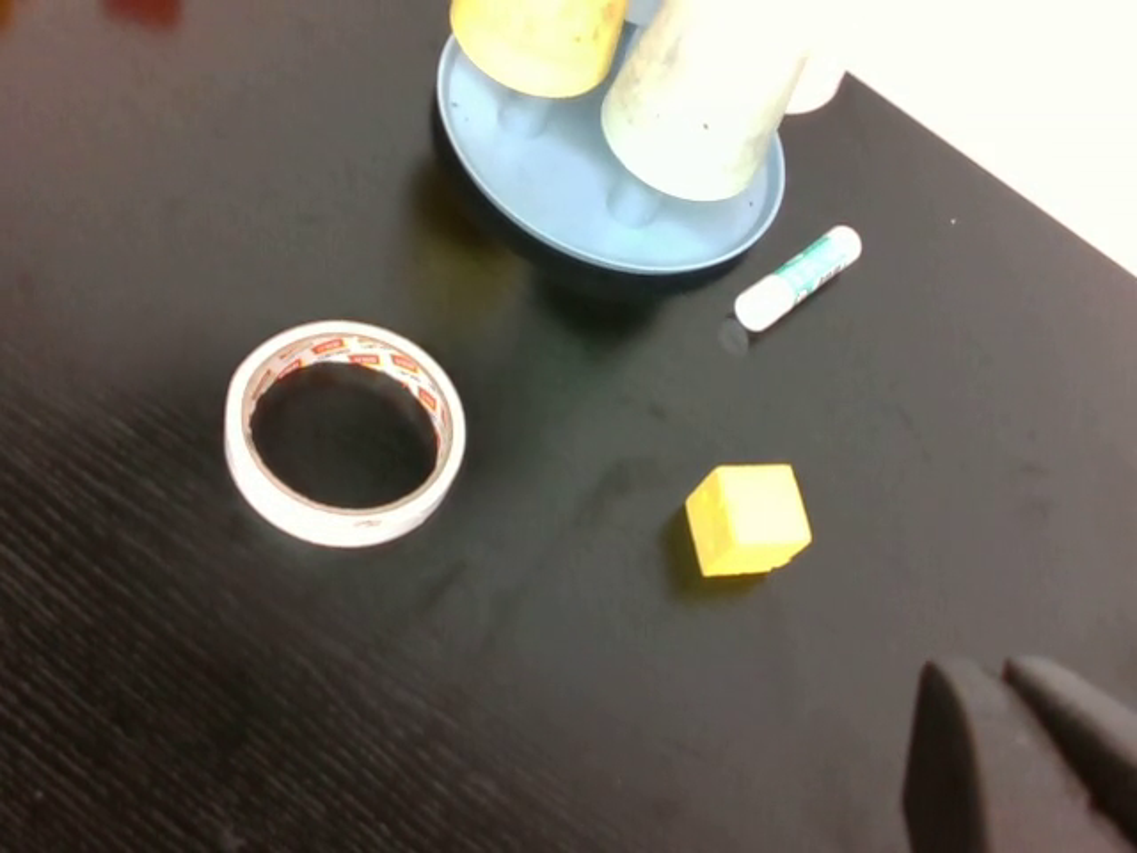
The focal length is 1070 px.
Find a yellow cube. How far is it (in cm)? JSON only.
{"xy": [748, 519], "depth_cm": 45.4}
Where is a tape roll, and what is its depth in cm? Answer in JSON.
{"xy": [373, 347], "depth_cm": 45.7}
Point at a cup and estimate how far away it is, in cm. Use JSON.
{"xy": [546, 48], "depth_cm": 47.8}
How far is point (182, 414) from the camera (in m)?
0.42
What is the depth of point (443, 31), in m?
0.57
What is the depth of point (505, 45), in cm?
48.2
